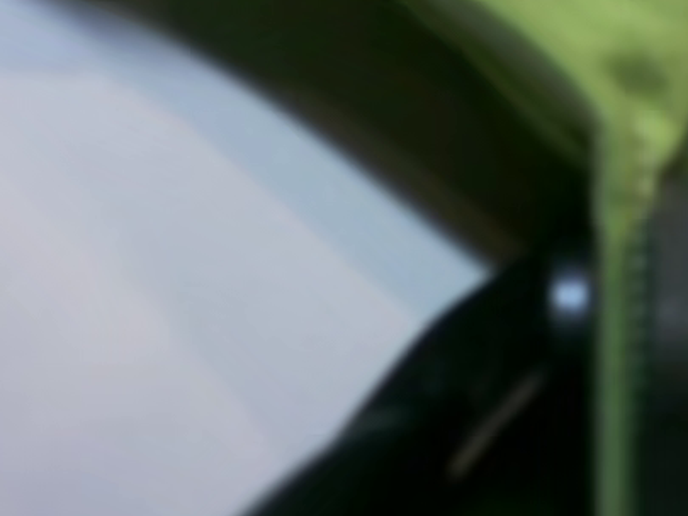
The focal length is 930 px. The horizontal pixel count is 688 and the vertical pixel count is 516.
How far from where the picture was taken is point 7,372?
0.322 feet

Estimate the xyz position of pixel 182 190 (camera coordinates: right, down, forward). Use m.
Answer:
(-0.015, -0.007, 0.104)

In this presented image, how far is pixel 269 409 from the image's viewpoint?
102mm

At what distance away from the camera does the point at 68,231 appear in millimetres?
101

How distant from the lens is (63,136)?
10.2 cm

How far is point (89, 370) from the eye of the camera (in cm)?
10.0

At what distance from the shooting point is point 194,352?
10.2 cm

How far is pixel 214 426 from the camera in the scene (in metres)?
0.101

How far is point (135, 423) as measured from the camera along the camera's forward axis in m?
0.100

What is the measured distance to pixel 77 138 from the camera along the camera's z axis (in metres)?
0.102
